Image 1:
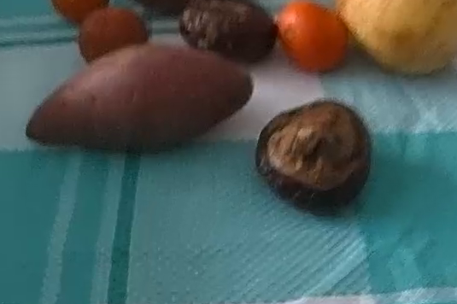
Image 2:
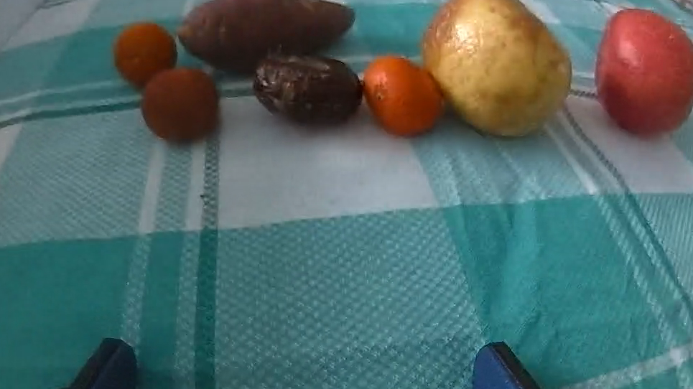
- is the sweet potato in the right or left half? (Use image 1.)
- Left
